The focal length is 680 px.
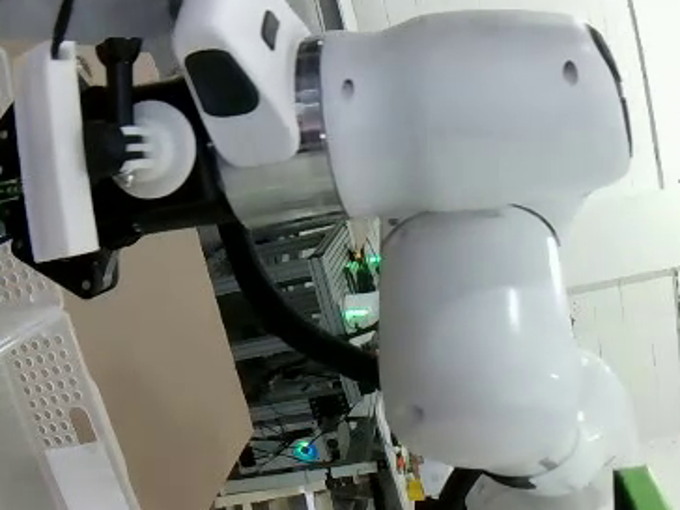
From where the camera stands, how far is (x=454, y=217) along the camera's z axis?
0.974ft

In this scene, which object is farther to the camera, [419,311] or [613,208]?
[613,208]

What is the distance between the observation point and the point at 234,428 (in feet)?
2.874

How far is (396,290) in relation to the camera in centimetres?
31.0

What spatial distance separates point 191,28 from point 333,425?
2.214m

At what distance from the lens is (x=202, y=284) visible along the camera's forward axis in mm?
890

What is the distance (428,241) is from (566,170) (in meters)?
0.070

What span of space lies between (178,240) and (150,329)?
0.506ft

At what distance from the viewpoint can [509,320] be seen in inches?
11.22

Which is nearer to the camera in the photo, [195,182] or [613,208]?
[195,182]

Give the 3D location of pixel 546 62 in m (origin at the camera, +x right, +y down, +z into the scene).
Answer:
(0.079, -0.076, 0.248)

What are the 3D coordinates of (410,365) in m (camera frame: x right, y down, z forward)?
(0.031, 0.050, 0.301)

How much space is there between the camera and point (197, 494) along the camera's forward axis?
2.415ft

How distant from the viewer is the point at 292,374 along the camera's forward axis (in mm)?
2423

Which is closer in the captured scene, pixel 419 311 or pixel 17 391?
pixel 419 311

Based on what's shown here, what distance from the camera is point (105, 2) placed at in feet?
7.502

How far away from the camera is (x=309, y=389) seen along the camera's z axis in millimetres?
2369

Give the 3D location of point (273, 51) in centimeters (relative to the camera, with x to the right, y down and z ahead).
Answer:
(-2.7, -8.1, 26.2)

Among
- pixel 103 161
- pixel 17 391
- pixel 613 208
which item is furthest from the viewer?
pixel 613 208

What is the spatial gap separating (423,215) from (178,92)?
12.0 centimetres

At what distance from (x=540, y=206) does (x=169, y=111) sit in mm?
167

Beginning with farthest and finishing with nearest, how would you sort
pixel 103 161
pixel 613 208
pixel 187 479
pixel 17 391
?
1. pixel 613 208
2. pixel 187 479
3. pixel 17 391
4. pixel 103 161

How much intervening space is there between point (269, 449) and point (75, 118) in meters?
2.296
